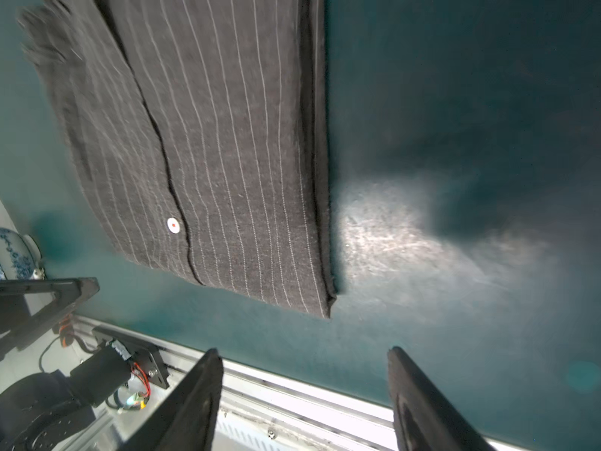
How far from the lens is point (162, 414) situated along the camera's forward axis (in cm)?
6.1

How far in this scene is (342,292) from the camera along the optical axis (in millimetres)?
175

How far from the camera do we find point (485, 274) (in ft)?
0.423

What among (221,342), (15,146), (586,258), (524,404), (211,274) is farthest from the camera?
(15,146)

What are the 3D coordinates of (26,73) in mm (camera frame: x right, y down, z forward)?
(-299, -156, 267)

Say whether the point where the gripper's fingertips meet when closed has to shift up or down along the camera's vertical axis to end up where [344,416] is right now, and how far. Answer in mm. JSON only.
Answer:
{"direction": "down", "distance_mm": 104}

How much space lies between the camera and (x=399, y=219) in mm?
139

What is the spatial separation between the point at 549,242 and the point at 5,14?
0.476 meters

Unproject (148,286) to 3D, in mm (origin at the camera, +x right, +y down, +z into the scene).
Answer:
(-189, 71, 313)

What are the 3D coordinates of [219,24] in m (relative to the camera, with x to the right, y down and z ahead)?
(-0.038, -0.089, 0.117)

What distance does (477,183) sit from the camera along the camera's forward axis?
0.116 m

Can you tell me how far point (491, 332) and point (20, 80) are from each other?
1.617ft

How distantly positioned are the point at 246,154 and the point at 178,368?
34.0 cm

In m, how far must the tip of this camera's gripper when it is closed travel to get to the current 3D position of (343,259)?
0.081

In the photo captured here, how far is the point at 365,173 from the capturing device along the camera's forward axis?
138 mm

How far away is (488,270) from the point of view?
0.418 ft

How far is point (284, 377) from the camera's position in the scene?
24.4 centimetres

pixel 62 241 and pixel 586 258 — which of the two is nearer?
pixel 586 258

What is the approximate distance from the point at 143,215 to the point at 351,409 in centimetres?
23.3

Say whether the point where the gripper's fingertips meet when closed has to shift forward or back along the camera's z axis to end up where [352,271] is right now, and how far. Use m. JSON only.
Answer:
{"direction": "forward", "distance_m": 0.069}

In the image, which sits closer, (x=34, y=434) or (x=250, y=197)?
(x=250, y=197)

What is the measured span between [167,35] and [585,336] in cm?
24.3

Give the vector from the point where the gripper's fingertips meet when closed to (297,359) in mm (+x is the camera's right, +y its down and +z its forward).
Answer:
(0, 62, 130)

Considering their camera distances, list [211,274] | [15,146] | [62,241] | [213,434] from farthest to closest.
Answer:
[62,241]
[15,146]
[211,274]
[213,434]

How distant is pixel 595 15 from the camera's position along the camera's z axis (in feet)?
0.274

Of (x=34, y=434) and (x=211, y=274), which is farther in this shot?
(x=34, y=434)

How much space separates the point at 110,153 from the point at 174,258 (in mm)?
91
